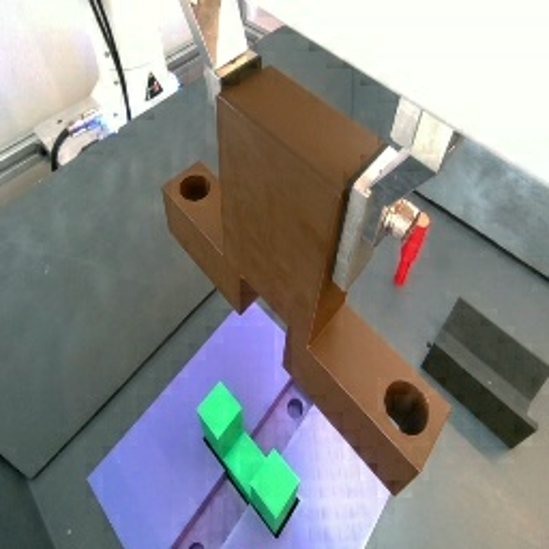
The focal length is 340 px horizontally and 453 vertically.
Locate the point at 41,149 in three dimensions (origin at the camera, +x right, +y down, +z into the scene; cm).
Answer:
(-48.9, -20.8, 71.9)

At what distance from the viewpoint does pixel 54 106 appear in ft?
2.688

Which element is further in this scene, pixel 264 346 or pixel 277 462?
pixel 264 346

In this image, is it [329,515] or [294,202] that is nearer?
[294,202]

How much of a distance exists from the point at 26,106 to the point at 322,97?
0.679 meters

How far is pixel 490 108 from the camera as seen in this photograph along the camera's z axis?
6.2 centimetres

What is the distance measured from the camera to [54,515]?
0.363 metres

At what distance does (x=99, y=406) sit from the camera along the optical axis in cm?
41.4

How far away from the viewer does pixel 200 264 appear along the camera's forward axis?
0.749 feet

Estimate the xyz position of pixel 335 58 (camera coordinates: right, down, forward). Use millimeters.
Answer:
(129, -312, 636)

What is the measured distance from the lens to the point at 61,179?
38.8 cm

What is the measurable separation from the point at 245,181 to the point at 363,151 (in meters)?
0.052

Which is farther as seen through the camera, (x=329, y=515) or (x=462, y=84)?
(x=329, y=515)

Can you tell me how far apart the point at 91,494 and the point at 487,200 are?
0.648 m

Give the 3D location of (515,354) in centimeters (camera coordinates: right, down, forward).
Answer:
(31.4, 7.4, 42.2)

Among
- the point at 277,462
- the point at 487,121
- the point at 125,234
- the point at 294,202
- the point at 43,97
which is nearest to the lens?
the point at 487,121

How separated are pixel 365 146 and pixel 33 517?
1.416ft

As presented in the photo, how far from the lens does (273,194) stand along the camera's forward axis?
13.7 centimetres

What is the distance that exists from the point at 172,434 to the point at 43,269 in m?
0.204

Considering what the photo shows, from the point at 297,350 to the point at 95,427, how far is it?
0.341 meters

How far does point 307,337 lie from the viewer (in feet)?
0.539

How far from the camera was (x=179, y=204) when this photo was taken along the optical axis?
0.701 ft

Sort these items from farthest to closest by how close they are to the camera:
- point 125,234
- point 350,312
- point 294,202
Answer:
point 125,234
point 350,312
point 294,202
